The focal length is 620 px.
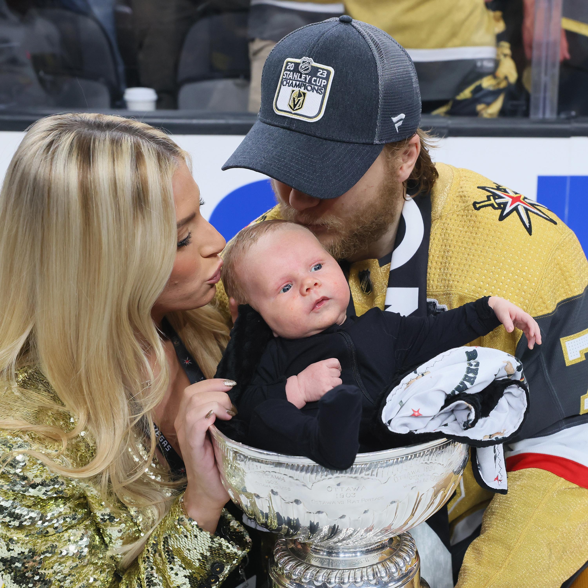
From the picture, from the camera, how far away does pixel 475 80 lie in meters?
2.57

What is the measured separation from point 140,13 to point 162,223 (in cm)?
172

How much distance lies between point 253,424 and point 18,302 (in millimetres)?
587

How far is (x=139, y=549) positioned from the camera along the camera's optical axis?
1.24m

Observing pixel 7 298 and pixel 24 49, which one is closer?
pixel 7 298

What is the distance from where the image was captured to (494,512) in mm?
1224

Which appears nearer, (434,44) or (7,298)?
(7,298)

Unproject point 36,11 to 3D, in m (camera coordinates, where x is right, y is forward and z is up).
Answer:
(-1.06, 2.54, 1.16)

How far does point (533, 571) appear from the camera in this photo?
112 cm

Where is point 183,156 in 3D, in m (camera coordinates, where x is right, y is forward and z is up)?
(-0.24, 1.35, 0.30)

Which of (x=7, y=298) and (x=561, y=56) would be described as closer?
(x=7, y=298)

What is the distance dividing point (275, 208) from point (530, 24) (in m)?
1.57

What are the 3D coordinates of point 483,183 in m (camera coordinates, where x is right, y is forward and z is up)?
(0.48, 1.56, 0.28)

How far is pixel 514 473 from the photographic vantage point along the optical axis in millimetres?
1267

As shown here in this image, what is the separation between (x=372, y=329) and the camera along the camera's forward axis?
1202 millimetres

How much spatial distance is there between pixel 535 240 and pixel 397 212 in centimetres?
33

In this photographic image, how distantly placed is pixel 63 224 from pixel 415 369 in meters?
0.71

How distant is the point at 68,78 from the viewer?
2.59 metres

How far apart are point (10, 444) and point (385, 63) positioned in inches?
44.1

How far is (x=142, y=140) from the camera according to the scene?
1254 millimetres

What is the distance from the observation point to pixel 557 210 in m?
2.65
